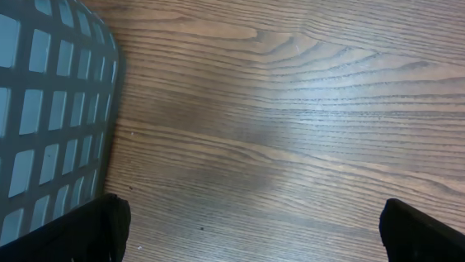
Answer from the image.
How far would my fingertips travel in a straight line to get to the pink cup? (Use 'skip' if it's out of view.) skip
